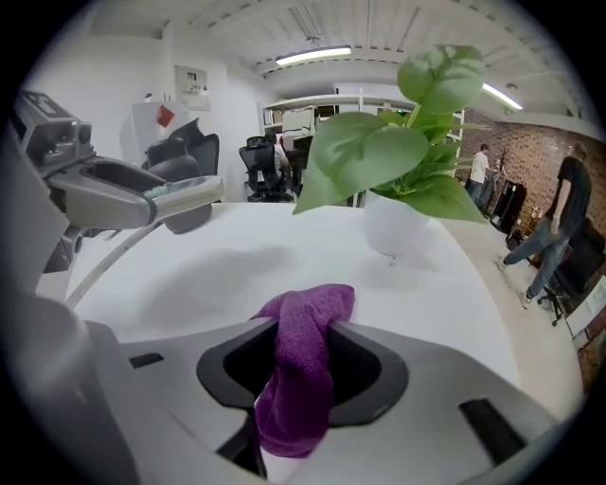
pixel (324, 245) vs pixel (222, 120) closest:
pixel (324, 245)
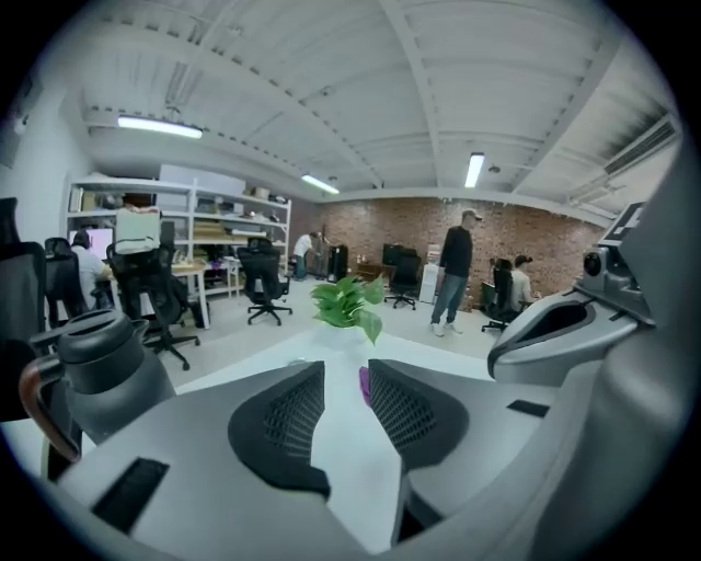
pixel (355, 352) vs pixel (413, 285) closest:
pixel (355, 352)
